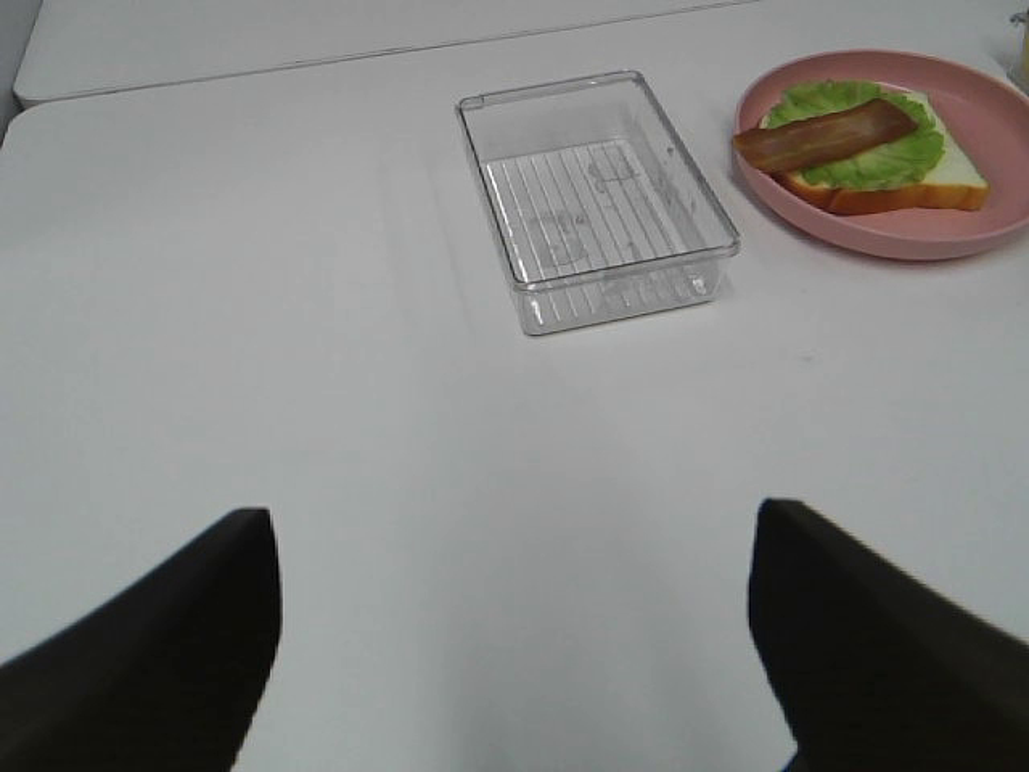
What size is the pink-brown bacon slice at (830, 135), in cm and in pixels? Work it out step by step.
Actual span ≈ 12.1 cm
Endpoints: (743, 157), (908, 116)
Apparent span = √((908 - 743)² + (157 - 116)²) = 170 px
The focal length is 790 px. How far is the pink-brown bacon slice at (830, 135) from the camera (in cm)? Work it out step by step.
Depth = focal length · actual span / apparent span = 790 · 12.1 / 170 = 56.2 cm
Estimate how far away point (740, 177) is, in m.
0.56
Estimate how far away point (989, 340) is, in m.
0.46
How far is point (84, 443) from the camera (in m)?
0.43
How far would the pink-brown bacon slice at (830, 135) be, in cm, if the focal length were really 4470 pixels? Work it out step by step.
Depth = focal length · actual span / apparent span = 4470 · 12.1 / 170 = 318.2 cm
